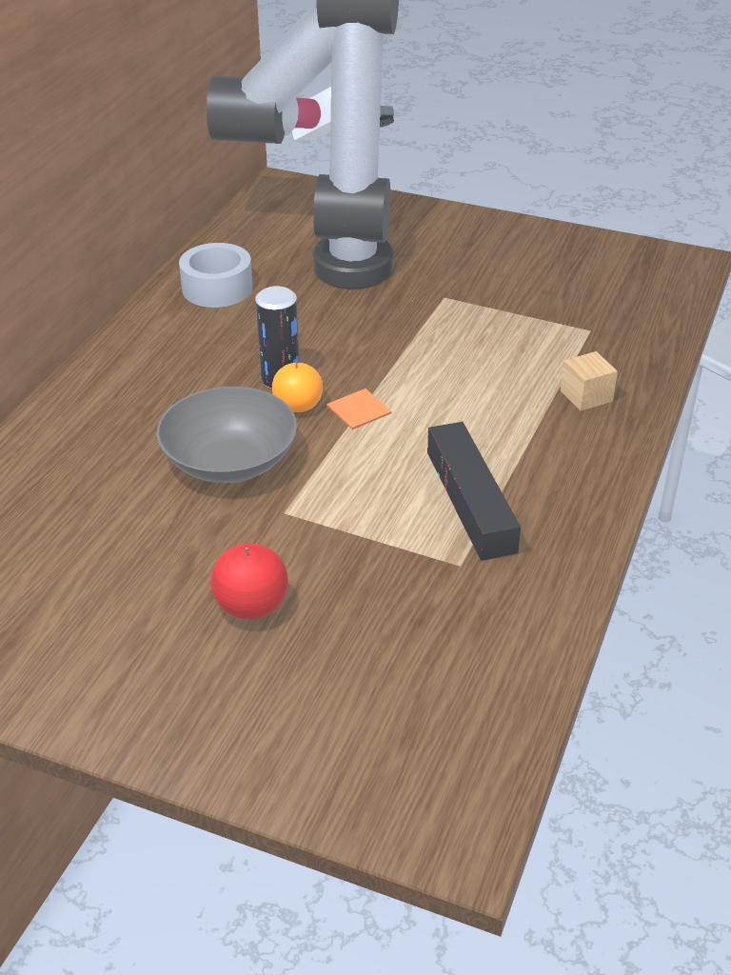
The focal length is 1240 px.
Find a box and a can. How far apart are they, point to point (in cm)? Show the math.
Box: pixel (473, 491), depth ≈ 143.3 cm
Can: pixel (276, 330), depth ≈ 159.3 cm
Offset across the image ≈ 31.7 cm
Depth offset = 159.3 - 143.3 = 16.0 cm
Total distance = √(offset across the image² + depth offset²) = √(31.7² + 16.0²) = 35.5 cm
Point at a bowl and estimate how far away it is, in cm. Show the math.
Position in the image: (227, 433)
Edge pixels: (157, 434), (294, 434)
Apparent span = 294 - 157 = 137 px
Real span ≈ 16.8 cm
Depth = focal length · real span / apparent span = 1240 · 16.8 / 137 = 152.1 cm
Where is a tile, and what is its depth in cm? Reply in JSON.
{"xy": [359, 408], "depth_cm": 162.1}
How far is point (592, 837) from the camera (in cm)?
214.9
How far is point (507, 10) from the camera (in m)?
5.222
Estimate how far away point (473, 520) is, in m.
1.405
